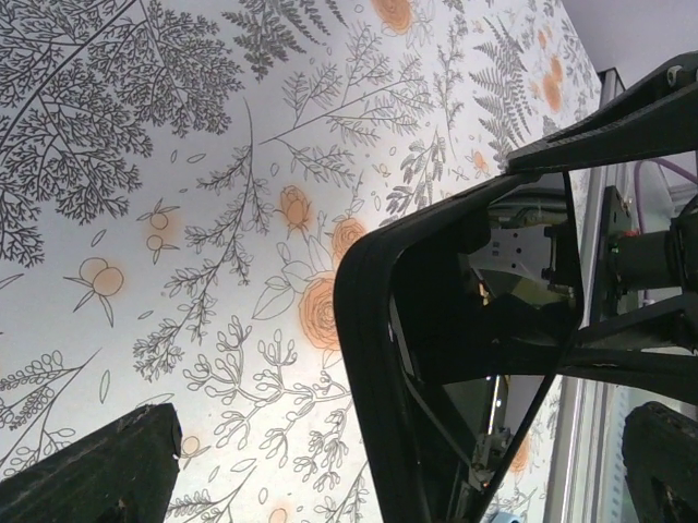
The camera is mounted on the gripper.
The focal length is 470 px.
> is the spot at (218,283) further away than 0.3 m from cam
No
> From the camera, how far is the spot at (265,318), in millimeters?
Close to 219 mm.
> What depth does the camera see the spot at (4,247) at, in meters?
0.160 m from the camera.
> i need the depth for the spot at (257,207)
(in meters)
0.224 m, roughly.
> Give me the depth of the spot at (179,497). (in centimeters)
Around 18.4 cm.
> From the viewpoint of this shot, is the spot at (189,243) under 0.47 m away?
Yes
